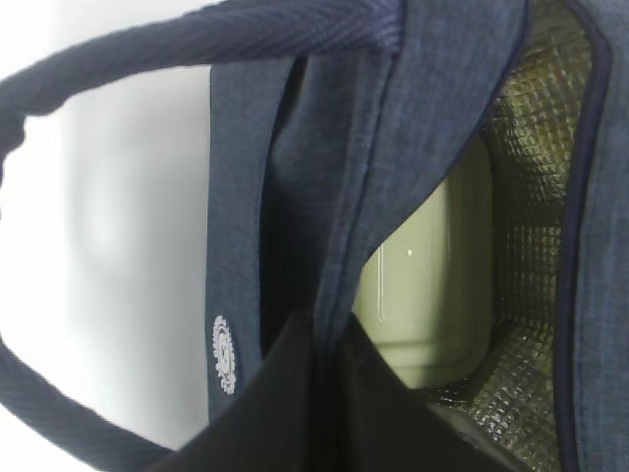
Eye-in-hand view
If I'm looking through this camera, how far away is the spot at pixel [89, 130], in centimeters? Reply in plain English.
The range from the camera to the spot at pixel [89, 130] is 25.1 centimeters.
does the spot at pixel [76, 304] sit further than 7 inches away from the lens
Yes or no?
yes
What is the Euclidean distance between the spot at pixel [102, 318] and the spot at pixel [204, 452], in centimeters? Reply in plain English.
As the crow flies, the spot at pixel [102, 318] to the spot at pixel [204, 452] is 21.5 centimeters.
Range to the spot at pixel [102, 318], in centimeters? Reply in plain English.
From the lens, the spot at pixel [102, 318] is about 25.5 centimeters away.
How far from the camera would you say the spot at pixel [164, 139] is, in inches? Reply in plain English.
In this image, the depth of the spot at pixel [164, 139] is roughly 10.4 inches.
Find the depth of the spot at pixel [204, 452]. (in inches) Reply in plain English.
The range from the camera to the spot at pixel [204, 452] is 2.5 inches.
